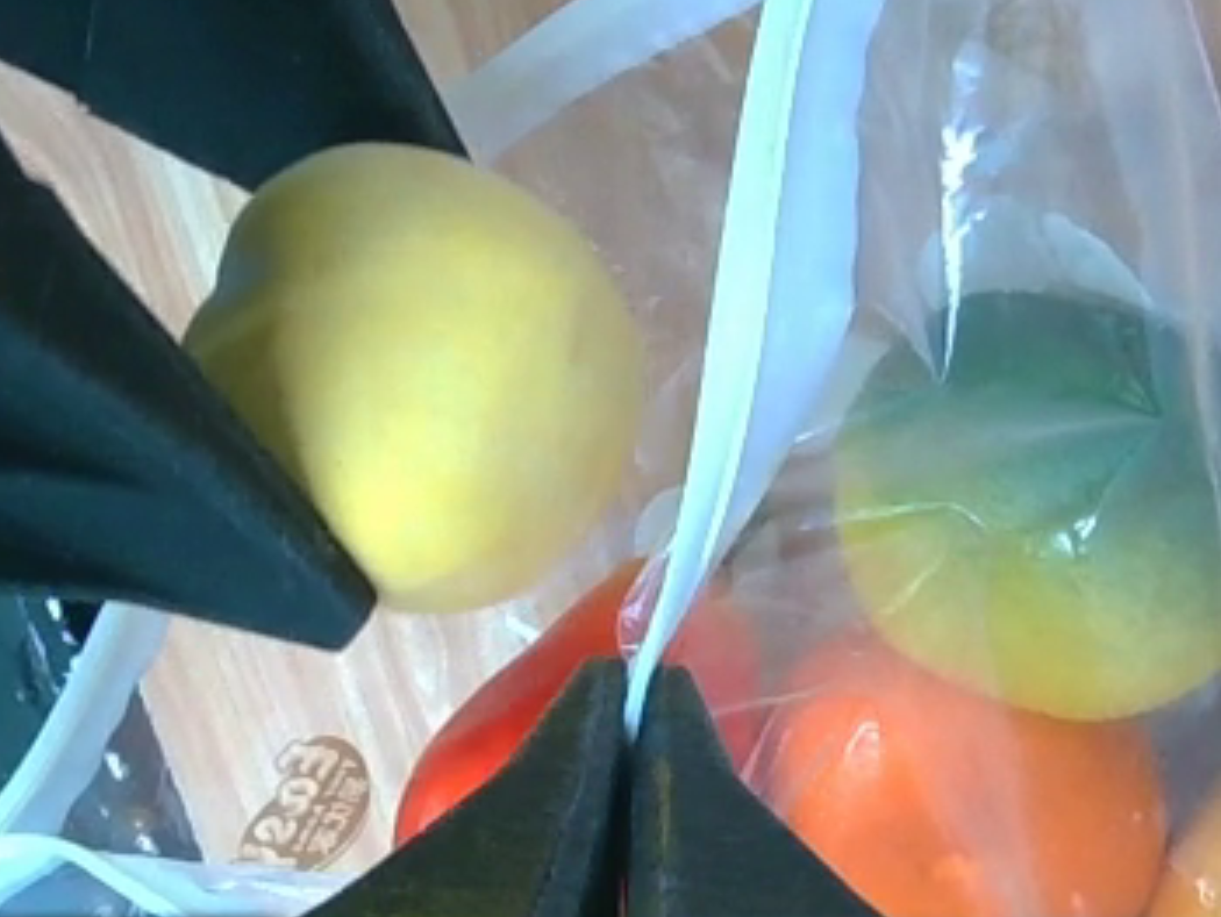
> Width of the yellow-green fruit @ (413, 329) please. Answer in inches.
1.9
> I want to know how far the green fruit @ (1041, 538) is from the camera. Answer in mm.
237
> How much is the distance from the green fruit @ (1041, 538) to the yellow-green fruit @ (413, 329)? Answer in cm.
12.5
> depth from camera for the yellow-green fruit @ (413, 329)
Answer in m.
0.159
